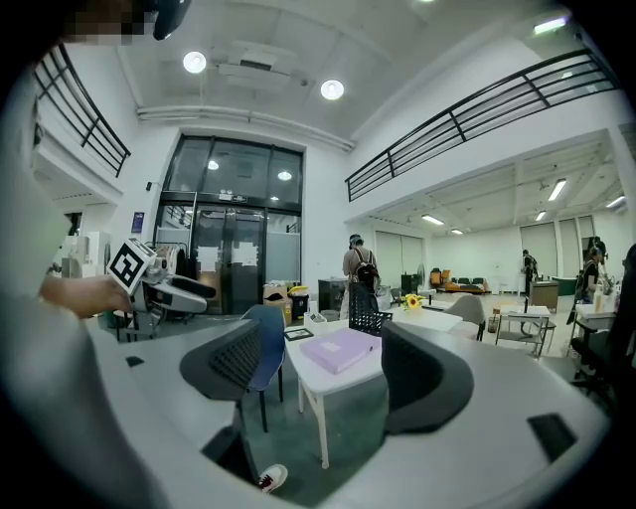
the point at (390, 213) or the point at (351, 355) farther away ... the point at (390, 213)
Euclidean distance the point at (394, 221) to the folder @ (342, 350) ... 17 ft
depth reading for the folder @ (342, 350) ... 2 ft
